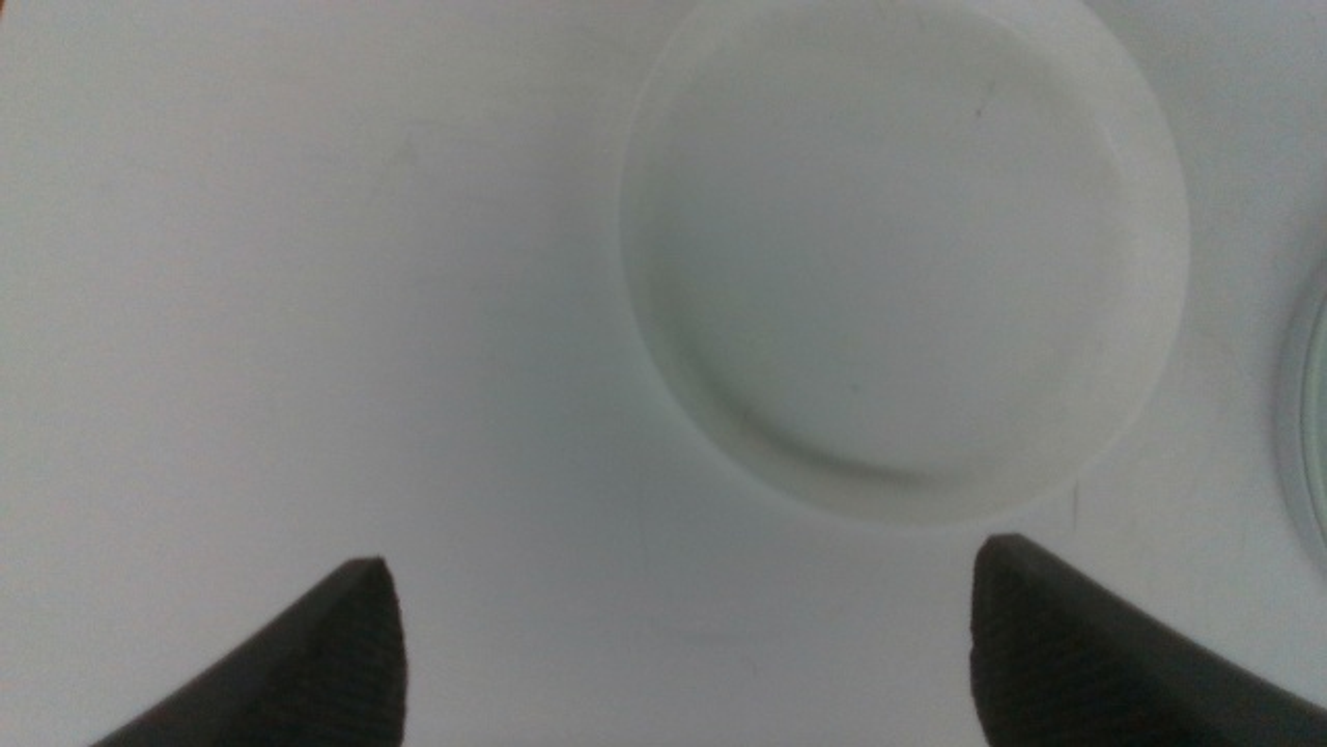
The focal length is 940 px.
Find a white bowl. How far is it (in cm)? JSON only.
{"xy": [907, 250], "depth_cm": 30.5}
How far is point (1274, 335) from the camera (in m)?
0.320
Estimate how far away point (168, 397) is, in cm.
27.1
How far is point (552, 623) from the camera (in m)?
0.281
